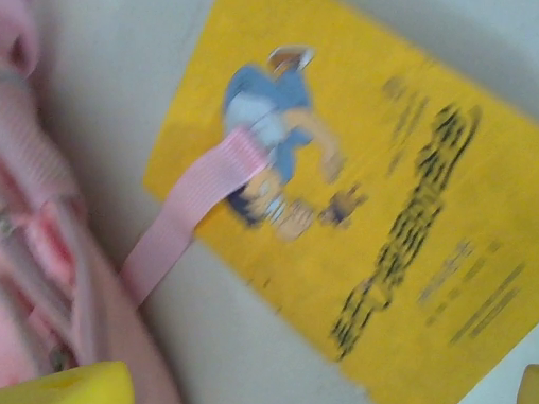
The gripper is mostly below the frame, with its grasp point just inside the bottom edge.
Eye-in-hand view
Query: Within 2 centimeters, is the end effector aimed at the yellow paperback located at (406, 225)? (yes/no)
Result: no
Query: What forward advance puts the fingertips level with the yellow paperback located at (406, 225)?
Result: ~0.097 meters
